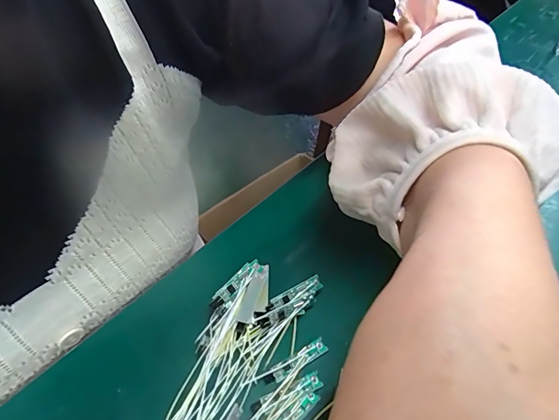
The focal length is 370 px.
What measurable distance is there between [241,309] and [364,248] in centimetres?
8.9

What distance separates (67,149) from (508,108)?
0.209m

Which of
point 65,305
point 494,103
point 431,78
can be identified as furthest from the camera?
point 65,305

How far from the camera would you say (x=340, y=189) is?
0.652ft

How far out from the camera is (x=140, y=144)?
0.702 feet

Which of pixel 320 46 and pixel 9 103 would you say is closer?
pixel 9 103

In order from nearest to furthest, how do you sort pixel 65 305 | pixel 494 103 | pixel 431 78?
pixel 494 103 < pixel 431 78 < pixel 65 305

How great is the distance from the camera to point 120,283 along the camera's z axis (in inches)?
9.08

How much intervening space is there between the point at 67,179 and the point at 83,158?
0.013 m

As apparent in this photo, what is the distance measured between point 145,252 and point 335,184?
12.6cm

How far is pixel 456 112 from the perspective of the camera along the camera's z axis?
6.43 inches

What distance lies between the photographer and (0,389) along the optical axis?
0.203m

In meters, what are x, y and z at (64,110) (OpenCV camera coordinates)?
(-0.105, -0.049, 0.184)

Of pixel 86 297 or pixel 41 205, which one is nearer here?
pixel 41 205

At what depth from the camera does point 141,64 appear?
0.204m

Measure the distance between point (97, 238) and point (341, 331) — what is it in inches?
5.87

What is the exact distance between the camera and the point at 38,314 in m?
0.204

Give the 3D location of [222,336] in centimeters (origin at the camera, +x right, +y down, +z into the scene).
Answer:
(-3.1, 7.0, 20.6)

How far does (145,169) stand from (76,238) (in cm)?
5.3

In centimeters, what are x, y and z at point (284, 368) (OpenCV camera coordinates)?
(0.3, 8.4, 19.8)

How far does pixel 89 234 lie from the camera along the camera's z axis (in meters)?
0.208

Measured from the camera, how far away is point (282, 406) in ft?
0.604

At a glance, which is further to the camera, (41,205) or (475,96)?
(41,205)
